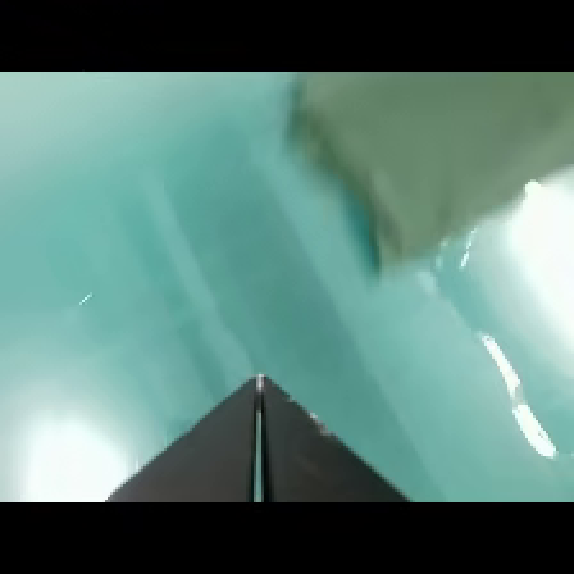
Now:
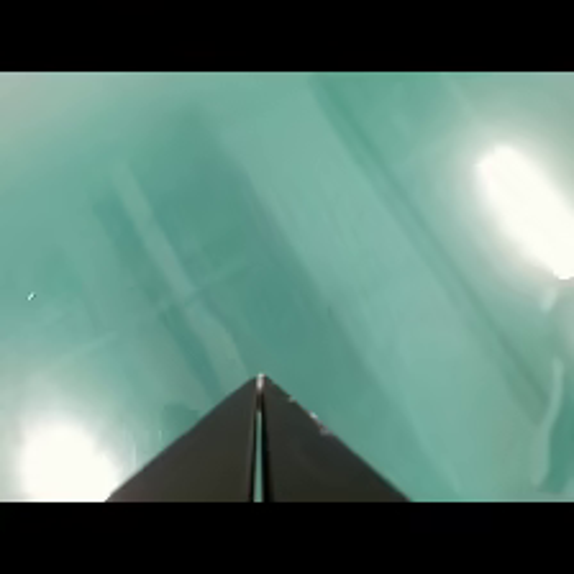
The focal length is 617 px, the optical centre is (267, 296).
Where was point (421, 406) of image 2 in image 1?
[465, 434]
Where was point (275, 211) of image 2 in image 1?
[330, 232]
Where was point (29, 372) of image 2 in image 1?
[83, 373]
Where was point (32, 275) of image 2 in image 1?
[91, 279]
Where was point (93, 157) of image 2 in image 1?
[157, 168]
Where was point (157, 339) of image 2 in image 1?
[209, 350]
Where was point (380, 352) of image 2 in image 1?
[426, 378]
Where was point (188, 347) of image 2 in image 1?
[238, 359]
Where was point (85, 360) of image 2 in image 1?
[138, 365]
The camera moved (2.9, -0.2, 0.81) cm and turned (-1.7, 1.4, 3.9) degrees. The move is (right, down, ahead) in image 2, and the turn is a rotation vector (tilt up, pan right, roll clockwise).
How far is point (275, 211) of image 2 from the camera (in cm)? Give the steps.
Match in image 1: (330, 232)
Lens distortion: small
Corrected for the turn = (330, 232) rotated by (1.7, -1.4, -3.9) degrees = (310, 210)
Disparity in x = 310 - 275 = 35 px
Pixels from centre = 310 - 267 = 43 px
Depth = (focal length × move right - pixels from centre × move ahead) / disparity = (617 × 2.9 - 43 × 0.81) / 35 = (1789.3 - 34.83) / 35 = 1754.47 / 35 = 50.1 cm
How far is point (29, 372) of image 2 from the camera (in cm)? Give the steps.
Match in image 1: (83, 373)
Lens distortion: small
Corrected for the turn = (83, 373) rotated by (1.7, -1.4, -3.9) degrees = (72, 368)
Disparity in x = 72 - 29 = 43 px
Pixels from centre = 72 - 267 = -195 px
Depth = (focal length × move right - pixels from centre × move ahead) / disparity = (617 × 2.9 - (-195) × 0.81) / 43 = (1789.3 - (-157.95)) / 43 = 1947.25 / 43 = 45.3 cm
